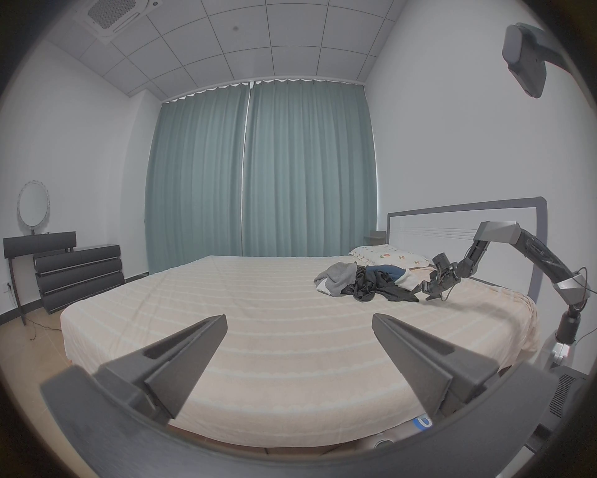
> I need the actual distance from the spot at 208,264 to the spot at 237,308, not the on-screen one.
85.4 cm
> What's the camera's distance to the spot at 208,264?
123.9 cm
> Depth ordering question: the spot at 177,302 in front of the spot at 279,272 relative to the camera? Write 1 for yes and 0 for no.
1
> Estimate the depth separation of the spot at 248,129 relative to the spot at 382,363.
149.3 cm
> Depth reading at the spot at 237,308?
56.1 cm
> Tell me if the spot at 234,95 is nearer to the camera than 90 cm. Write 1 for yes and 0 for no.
0
